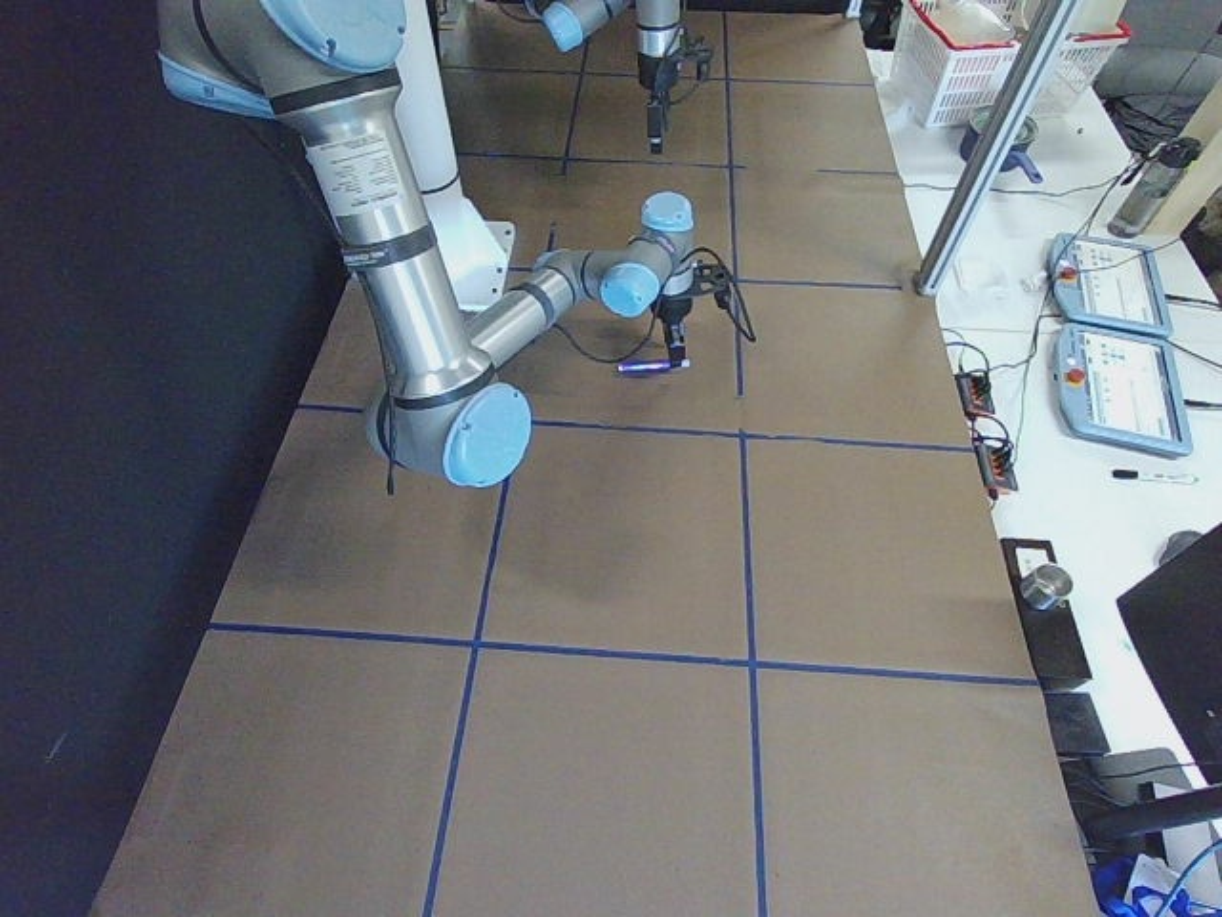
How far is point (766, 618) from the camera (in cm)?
104.7
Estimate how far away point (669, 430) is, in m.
1.24
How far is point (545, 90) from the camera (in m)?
1.89
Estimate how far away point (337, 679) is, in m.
0.99
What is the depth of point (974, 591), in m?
1.07
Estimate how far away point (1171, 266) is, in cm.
164.6
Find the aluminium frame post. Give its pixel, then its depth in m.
(978, 190), 1.234 m
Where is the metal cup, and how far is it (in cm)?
(1047, 585), 109.1 cm
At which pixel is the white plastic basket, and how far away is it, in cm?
(953, 60), 180.7 cm
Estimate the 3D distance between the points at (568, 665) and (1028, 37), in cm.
115.0
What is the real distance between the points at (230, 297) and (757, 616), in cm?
100.1
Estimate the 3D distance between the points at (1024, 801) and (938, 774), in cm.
10.9
